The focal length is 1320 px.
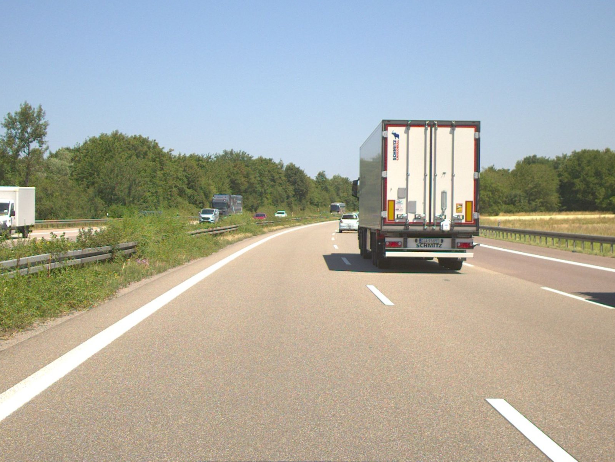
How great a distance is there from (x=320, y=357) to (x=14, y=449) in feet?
19.5

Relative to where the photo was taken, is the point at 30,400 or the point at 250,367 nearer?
the point at 30,400

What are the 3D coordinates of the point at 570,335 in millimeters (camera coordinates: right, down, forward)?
(3383, 1333, 17002)

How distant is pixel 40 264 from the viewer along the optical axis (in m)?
21.5

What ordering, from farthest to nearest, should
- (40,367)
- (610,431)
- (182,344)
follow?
(182,344)
(40,367)
(610,431)

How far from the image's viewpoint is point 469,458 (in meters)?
8.32

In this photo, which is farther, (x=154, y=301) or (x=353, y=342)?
(x=154, y=301)

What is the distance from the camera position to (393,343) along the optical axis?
1545cm

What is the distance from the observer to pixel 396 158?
33504 mm

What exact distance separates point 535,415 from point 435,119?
24040 mm

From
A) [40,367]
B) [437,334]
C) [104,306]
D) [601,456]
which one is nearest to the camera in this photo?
[601,456]

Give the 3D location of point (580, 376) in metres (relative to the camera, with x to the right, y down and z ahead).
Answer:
(2.60, 1.38, 12.60)

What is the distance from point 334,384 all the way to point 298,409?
1.55 metres

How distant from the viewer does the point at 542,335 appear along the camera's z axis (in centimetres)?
1694

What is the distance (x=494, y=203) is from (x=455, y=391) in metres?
22.4

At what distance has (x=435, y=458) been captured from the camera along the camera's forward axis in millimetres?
8250

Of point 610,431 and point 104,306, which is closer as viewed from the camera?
point 610,431

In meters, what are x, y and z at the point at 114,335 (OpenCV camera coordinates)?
(-2.35, 1.27, 15.99)

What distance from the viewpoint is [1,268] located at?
715 inches

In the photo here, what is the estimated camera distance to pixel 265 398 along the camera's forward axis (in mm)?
10827

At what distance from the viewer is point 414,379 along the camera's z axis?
12.2 meters

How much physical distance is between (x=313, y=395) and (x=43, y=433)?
9.18 feet

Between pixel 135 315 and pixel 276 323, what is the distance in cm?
230
